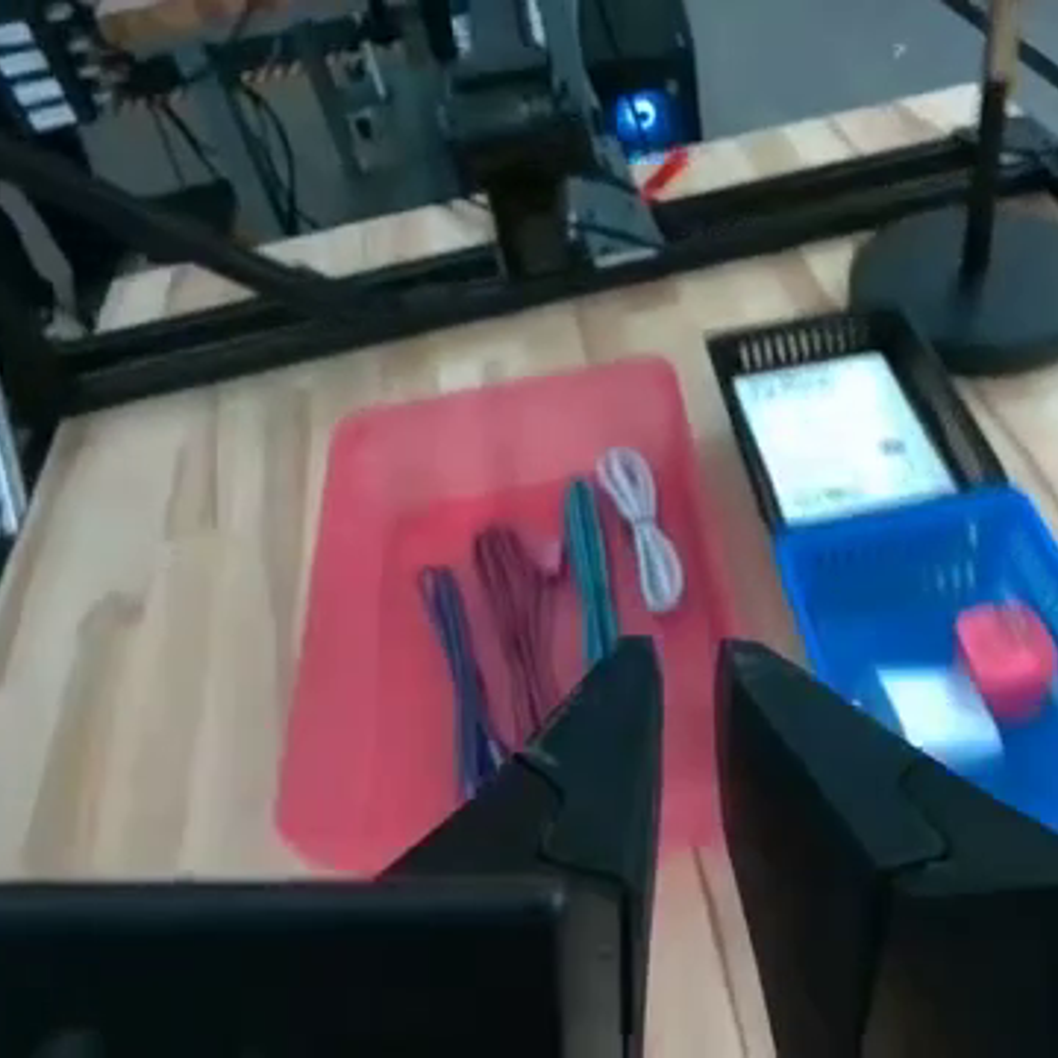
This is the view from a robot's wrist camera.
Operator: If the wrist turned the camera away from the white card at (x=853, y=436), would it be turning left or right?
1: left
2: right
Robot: 1: left
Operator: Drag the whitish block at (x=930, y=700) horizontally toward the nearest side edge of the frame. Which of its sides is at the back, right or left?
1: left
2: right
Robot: 1: left
